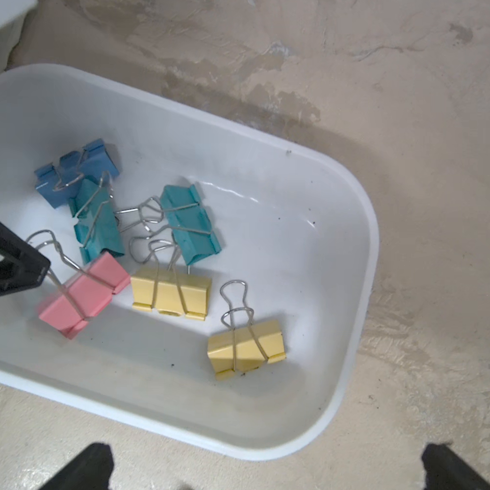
Relative to the gripper's fingertips, which is farther away, the white storage box at pixel 288,206 or the yellow binder clip at pixel 242,347?
A: the white storage box
B: the yellow binder clip
=> A: the white storage box
Select right or left: where is the small teal metal binder clip at pixel 180,200 relative to the gripper jaws in the photo?
A: left
B: right
=> A: left
If the robot picked up the small teal metal binder clip at pixel 180,200, which way would it have to carry it in the image to reach the yellow binder clip at pixel 242,347, down or up?
A: down
B: up
=> A: down
